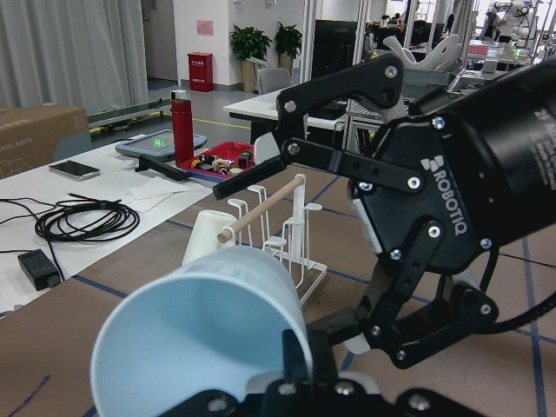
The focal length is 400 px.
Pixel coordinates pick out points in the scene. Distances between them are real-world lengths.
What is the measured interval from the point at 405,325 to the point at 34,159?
3.075 meters

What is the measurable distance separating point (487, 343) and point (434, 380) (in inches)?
5.00

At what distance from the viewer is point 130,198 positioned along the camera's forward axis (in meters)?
1.134

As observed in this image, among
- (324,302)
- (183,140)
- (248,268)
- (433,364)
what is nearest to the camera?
(248,268)

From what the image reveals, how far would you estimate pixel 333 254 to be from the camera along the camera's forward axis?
0.799 meters

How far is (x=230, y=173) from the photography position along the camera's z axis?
1.267 meters

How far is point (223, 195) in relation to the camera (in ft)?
0.644

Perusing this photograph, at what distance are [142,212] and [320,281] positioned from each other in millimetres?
572

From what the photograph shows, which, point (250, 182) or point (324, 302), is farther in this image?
point (324, 302)

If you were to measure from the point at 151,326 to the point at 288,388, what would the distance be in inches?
3.57

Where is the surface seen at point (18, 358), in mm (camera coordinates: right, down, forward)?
(-344, 195, 528)

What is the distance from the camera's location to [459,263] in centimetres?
19.7

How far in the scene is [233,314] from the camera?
20.9 cm

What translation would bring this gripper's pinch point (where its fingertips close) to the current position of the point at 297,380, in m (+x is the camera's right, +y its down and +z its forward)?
(-0.007, -0.007, -0.041)

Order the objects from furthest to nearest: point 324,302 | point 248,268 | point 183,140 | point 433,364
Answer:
point 183,140
point 324,302
point 433,364
point 248,268

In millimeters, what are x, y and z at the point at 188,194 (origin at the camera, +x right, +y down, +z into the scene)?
(-271, -47, 1185)

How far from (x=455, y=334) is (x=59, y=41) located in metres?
4.171

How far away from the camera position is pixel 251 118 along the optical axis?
7.053 ft

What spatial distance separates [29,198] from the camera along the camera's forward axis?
3.622ft

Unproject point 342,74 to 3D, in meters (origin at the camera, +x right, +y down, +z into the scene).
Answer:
(0.028, -0.062, 0.184)

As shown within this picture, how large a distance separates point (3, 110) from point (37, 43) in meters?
0.846

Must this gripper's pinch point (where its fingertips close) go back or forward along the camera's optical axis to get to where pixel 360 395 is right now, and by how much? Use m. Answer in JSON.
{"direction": "back", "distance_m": 0.050}

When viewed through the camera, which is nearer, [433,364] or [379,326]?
[379,326]

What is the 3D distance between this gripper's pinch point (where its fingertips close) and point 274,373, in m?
0.021

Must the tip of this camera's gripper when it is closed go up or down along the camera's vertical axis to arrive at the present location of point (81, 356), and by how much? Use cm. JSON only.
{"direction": "down", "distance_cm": 13.8}

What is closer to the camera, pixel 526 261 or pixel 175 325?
pixel 175 325

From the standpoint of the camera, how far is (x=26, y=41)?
3.279m
